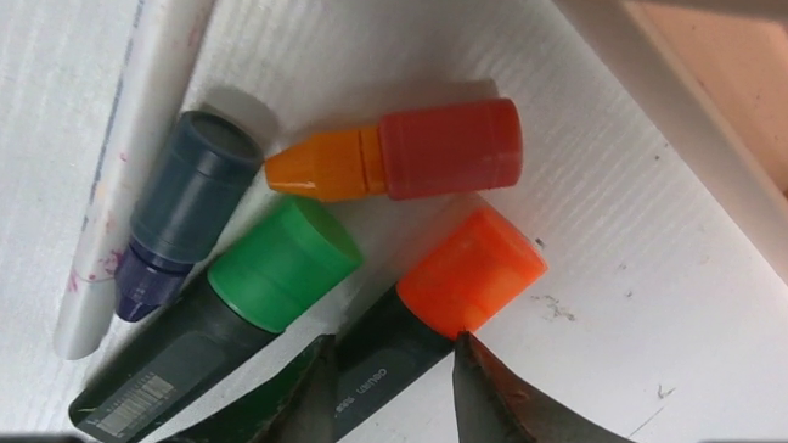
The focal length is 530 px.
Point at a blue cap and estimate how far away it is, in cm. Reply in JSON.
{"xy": [210, 157], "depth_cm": 11.4}
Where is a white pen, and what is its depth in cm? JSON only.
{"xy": [168, 41], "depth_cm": 11.5}
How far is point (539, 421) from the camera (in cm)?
8.3
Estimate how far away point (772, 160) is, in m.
0.129
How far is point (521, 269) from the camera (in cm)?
13.4
